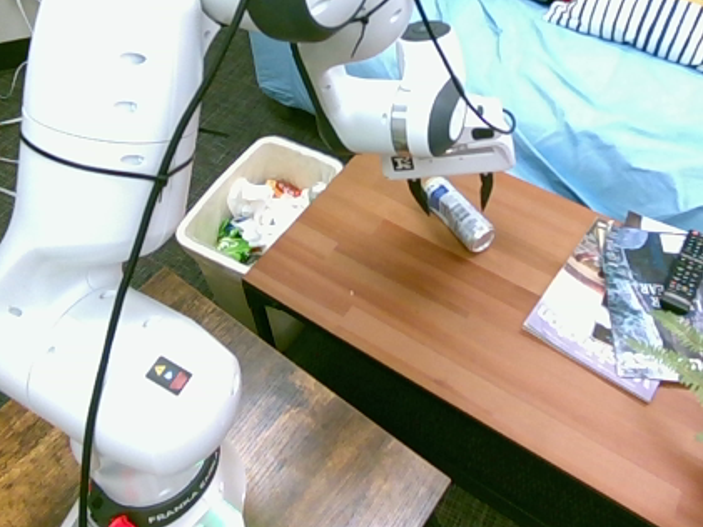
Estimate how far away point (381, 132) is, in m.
0.815
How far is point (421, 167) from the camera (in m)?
0.999
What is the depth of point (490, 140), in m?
0.937
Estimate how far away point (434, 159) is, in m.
0.984
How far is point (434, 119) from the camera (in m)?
0.791
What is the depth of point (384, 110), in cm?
81.0
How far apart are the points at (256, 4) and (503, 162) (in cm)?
61.0
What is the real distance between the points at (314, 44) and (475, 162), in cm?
56.2
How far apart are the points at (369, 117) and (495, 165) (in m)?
0.254
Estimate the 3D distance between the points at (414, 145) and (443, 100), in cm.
6.4
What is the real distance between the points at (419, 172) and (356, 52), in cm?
39.0
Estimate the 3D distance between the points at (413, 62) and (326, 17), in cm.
39.0
